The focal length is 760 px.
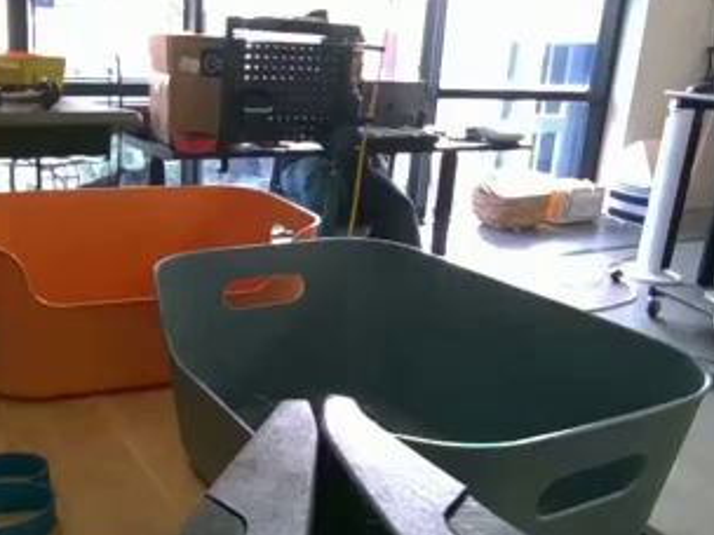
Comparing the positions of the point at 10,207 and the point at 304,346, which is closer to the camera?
the point at 304,346

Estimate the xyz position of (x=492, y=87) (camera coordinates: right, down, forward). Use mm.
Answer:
(780, -1066, 4750)

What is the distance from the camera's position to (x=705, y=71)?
508.1 cm

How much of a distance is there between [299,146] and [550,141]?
9.651 feet

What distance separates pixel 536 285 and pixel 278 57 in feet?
6.659

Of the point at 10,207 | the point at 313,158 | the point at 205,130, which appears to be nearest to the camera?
the point at 10,207

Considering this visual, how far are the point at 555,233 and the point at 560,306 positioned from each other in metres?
4.777

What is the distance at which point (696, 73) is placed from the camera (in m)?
5.078

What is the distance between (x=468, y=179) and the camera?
5076 mm

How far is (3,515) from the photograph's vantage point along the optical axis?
374 mm

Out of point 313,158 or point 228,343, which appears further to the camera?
point 313,158

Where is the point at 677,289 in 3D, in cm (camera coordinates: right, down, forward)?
(145.8, 11.0, 375.2)

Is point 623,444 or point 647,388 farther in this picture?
point 647,388

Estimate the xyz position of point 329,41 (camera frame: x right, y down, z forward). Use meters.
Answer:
(-0.098, -0.736, 2.525)

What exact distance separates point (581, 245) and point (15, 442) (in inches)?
183.35

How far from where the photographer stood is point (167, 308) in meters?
0.438

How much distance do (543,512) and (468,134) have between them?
306.5cm

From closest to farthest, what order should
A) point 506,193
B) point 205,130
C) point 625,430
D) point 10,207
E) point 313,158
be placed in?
point 625,430 < point 10,207 < point 205,130 < point 313,158 < point 506,193

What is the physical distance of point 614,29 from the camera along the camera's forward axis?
5.061 m

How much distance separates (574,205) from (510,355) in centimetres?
503.5

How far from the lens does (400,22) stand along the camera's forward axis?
425.3cm

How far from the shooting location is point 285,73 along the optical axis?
8.138ft

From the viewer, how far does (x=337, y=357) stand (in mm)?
539
